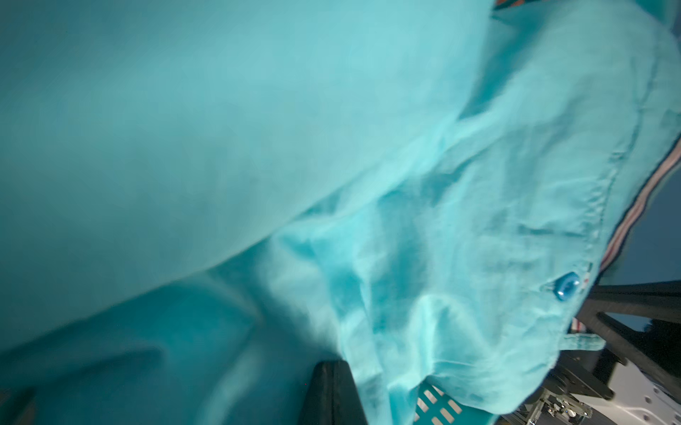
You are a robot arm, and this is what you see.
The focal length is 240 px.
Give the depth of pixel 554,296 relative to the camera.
4.4 inches
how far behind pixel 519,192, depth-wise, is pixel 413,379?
0.9 inches
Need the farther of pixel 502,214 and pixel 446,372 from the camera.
pixel 446,372
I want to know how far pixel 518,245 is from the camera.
4.0 inches
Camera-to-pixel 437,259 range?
3.8 inches
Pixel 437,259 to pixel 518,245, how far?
1.5 inches
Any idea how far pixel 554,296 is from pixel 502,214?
2.0 inches
